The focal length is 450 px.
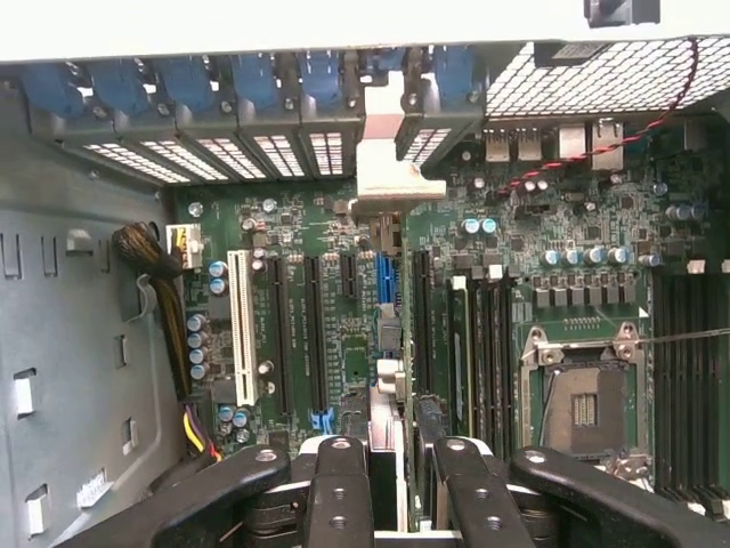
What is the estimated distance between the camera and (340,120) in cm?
14.9

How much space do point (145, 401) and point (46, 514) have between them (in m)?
0.078

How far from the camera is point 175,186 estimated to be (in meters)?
0.250

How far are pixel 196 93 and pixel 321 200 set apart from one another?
0.124 metres

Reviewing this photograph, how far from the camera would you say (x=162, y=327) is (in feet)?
0.793

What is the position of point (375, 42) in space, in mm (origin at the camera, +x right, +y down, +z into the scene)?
(3, -56, 106)

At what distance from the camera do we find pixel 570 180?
0.260 meters

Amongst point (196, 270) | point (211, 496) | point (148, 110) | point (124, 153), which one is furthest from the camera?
point (196, 270)

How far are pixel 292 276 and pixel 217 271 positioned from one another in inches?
1.63

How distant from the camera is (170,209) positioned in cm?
25.6

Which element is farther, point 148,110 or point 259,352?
point 259,352

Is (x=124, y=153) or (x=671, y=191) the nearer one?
(x=124, y=153)

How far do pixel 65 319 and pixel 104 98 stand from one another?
7.9 centimetres

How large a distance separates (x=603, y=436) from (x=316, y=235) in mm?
209

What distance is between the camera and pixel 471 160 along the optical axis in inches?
10.01

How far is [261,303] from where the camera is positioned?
25.7cm

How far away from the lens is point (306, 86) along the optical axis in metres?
0.136

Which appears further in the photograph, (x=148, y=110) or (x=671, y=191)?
(x=671, y=191)

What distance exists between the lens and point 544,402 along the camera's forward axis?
0.867 feet

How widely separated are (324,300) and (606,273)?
0.166 meters

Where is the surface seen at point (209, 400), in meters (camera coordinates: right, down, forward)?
(-0.087, 0.068, 0.253)

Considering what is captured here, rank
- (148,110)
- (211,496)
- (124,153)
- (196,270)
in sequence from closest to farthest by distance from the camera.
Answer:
(211,496), (148,110), (124,153), (196,270)

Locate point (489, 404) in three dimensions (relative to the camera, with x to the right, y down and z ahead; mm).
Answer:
(74, 73, 261)
